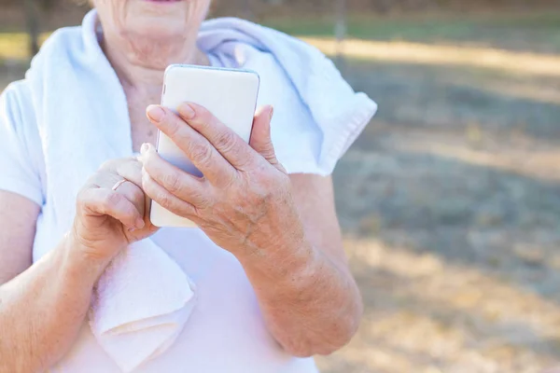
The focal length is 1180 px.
Input: What's the camera depth reading for the white smartphone @ [214, 98] in cm?
Output: 98.8 cm.
Input: What depth would a depth sensor at the camera report for the spot at [101, 299] in cm?
Output: 114.6 cm.
Input: From the camera, how far is the spot at [65, 317] in cm?
Output: 112.1 cm.
Input: What's the camera depth reading for the spot at [149, 271] in cm?
Output: 114.9 cm.
